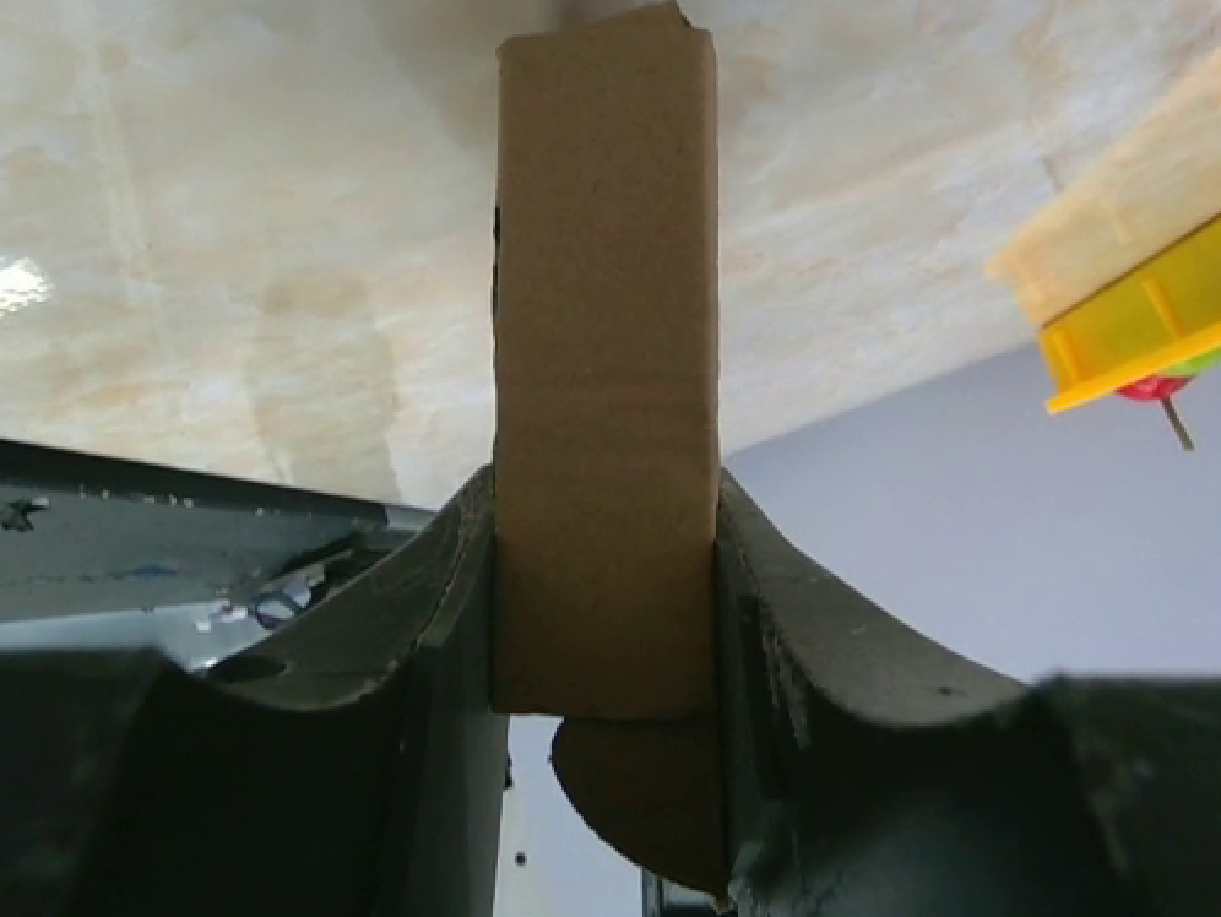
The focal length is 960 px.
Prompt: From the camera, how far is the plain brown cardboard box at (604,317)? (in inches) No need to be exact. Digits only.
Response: 5

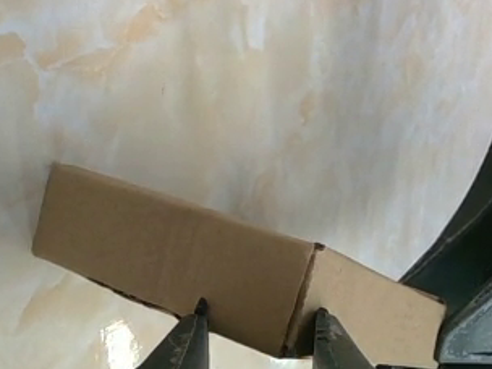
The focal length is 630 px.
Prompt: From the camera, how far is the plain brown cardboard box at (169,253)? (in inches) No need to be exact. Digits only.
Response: 6

